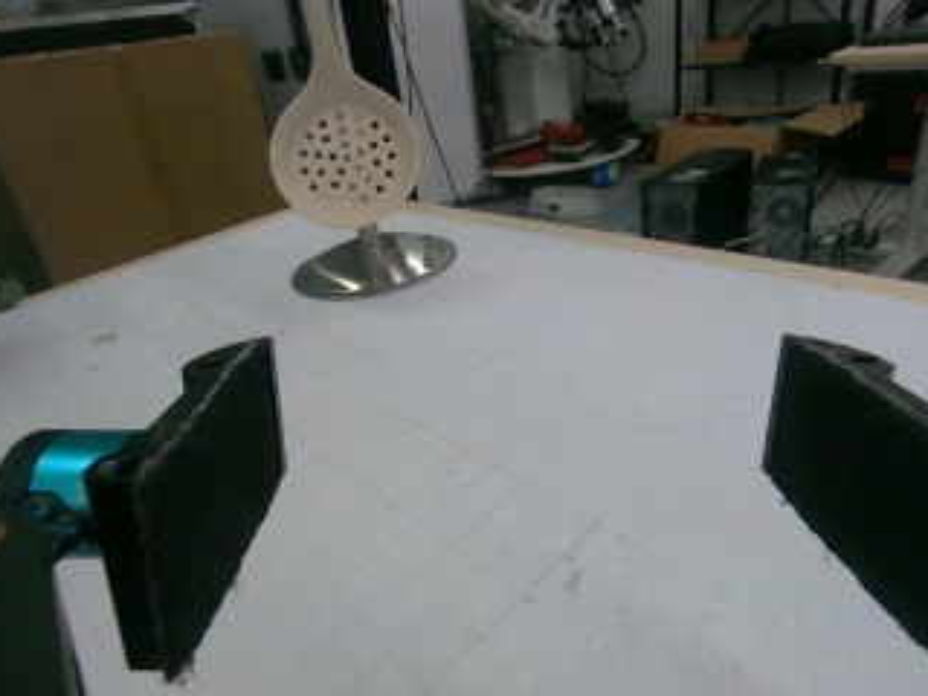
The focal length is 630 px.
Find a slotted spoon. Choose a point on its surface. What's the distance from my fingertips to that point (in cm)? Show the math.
Where the fingertips would meet: pixel (507, 383), depth ≈ 11.2 cm
Slotted spoon: pixel (343, 140), depth ≈ 50.3 cm
Forward = object depth - fingertip depth = 50.3 - 11.2 = 39.1 cm
Right of the fingertips ≈ -10.0 cm
Down from the fingertips ≈ -17.1 cm
Straight-line distance = sqrt(forward^2 + right^2 + down^2) = sqrt(39.1^2 + (-10.0)^2 + (-17.1)^2) = 43.8 cm
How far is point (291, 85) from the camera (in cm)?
229.7
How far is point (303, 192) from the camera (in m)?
0.51
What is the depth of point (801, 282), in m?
0.41
